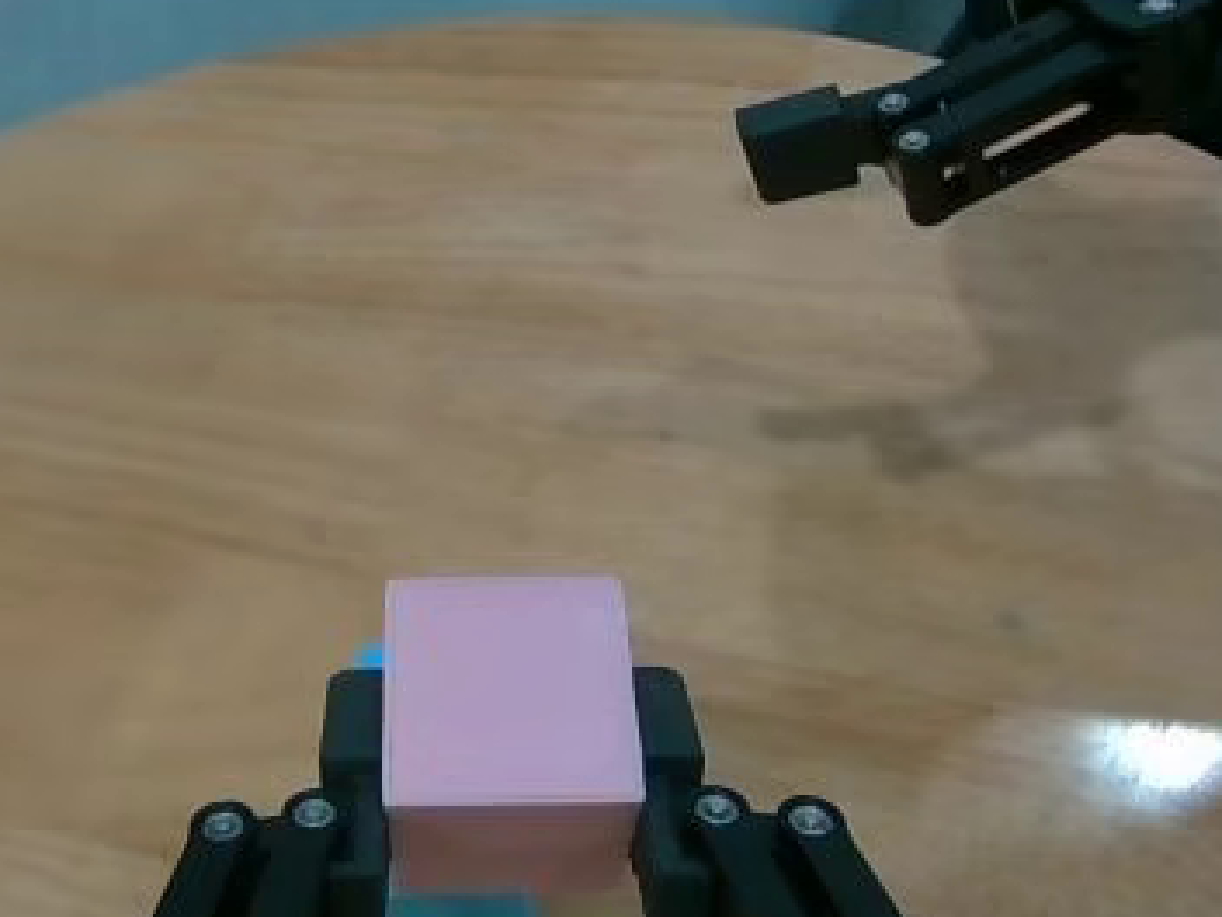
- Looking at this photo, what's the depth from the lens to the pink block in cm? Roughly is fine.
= 16
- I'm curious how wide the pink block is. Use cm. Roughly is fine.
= 3
